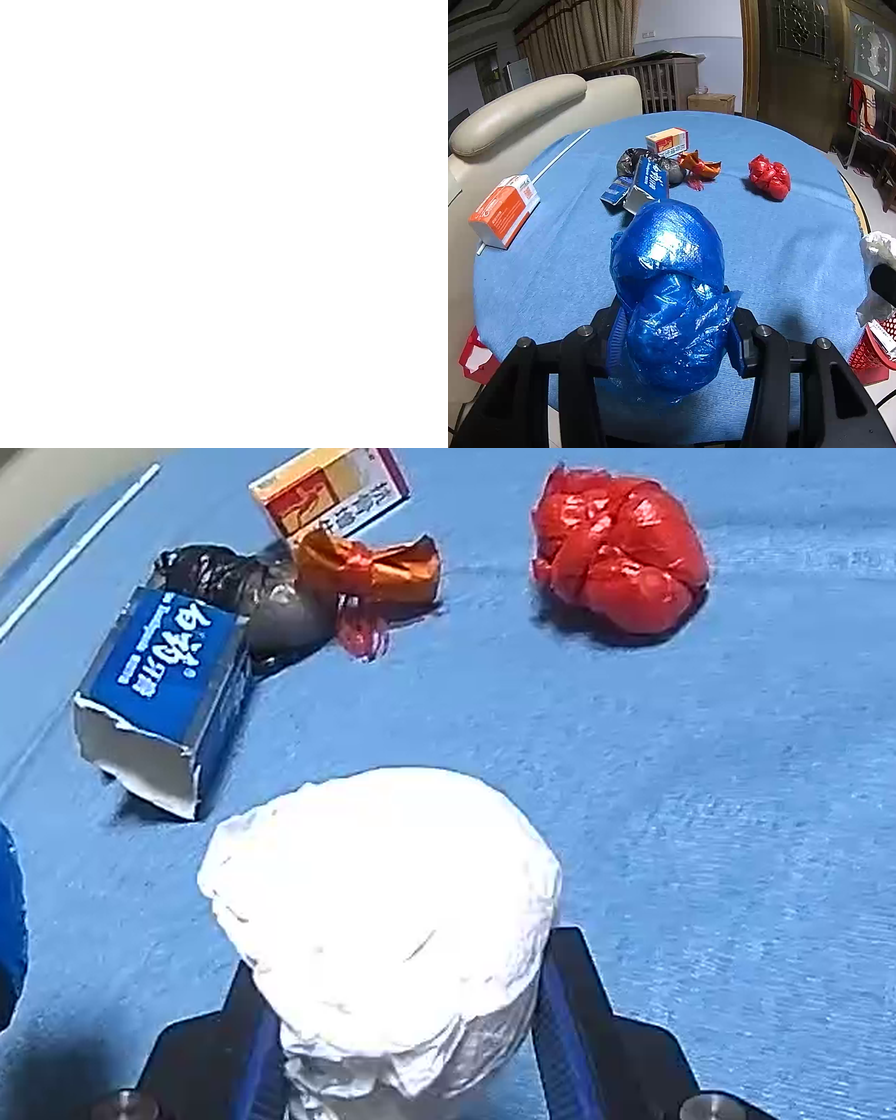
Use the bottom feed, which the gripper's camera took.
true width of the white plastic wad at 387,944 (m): 0.037
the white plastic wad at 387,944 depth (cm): 9.8
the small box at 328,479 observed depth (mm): 499
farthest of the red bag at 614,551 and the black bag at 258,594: black bag
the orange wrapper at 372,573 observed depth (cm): 40.2
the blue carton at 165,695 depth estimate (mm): 356
